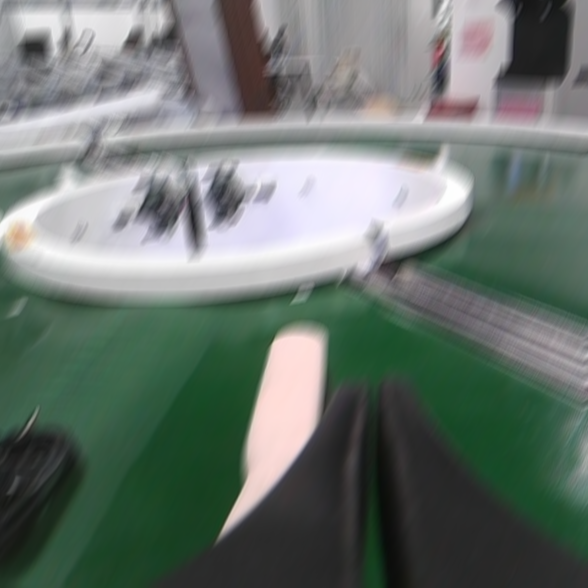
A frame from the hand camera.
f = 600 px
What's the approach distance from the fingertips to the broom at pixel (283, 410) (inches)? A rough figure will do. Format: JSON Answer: {"value_in": 7}
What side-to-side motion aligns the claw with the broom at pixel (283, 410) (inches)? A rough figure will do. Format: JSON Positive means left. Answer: {"left_in": 2}
